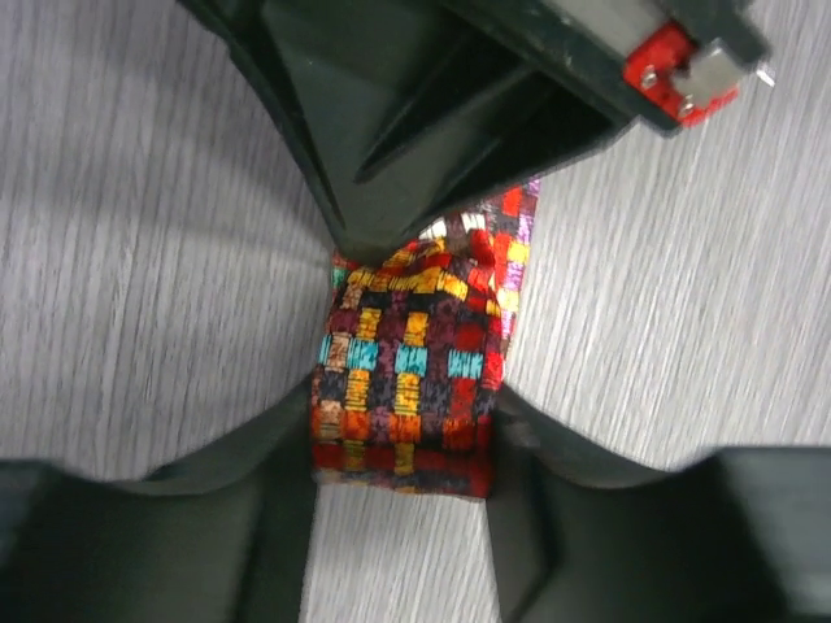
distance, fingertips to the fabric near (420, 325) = 3.5 centimeters
